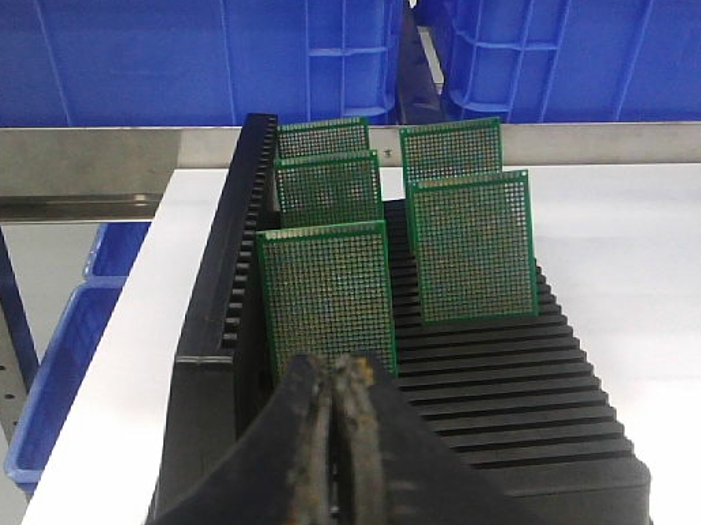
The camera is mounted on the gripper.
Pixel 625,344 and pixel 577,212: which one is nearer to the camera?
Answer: pixel 625,344
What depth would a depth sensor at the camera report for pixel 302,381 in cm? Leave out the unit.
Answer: 10.9
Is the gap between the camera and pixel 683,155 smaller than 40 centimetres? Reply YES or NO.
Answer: NO
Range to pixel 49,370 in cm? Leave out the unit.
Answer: 87.3
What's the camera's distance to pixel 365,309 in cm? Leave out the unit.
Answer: 31.3
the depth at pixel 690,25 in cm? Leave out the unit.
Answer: 53.7
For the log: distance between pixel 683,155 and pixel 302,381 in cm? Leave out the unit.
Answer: 58.8
